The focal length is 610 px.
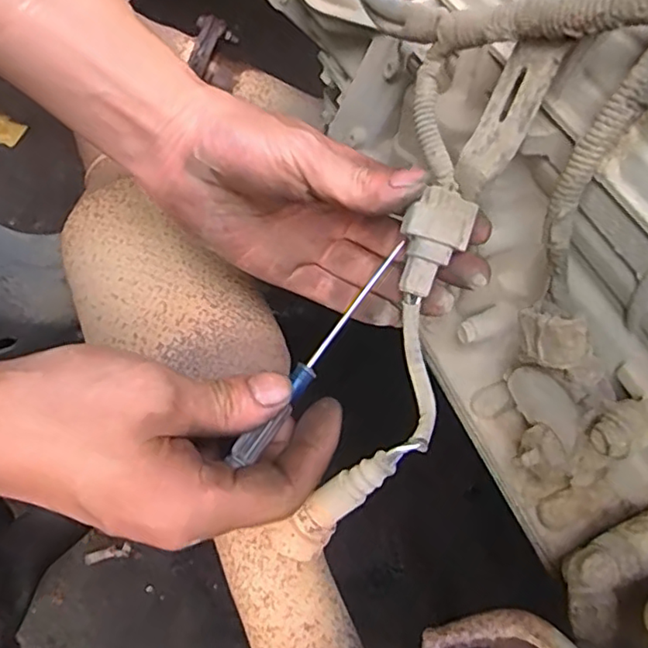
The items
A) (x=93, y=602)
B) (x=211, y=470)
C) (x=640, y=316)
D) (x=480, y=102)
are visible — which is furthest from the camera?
(x=93, y=602)

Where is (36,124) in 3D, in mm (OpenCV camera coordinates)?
(-555, -385, 1171)

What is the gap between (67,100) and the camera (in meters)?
0.278

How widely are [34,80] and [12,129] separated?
102.6 cm

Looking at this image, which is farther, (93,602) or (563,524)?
(93,602)

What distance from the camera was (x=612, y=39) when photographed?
0.253 meters

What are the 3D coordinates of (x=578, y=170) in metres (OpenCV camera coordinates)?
(0.104, -0.063, 0.248)

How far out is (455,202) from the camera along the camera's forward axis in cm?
28.3

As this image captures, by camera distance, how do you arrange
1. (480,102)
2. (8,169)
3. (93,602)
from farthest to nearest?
(8,169) > (93,602) > (480,102)

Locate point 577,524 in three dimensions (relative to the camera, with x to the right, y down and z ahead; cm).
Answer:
(12.3, 9.7, 29.5)

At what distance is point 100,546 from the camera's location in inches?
29.13

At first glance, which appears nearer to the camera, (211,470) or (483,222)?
(211,470)

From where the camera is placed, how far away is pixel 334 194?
0.927 feet

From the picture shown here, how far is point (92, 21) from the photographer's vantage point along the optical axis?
10.53 inches

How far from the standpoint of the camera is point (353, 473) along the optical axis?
0.285 metres

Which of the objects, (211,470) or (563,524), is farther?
(563,524)

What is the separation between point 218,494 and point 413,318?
0.126 m

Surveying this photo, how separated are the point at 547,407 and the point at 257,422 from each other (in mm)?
144

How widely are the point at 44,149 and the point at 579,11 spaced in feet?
3.771

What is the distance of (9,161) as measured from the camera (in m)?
1.132

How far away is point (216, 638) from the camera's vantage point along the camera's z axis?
693 mm

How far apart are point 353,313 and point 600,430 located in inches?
4.92

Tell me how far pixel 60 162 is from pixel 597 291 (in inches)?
43.69
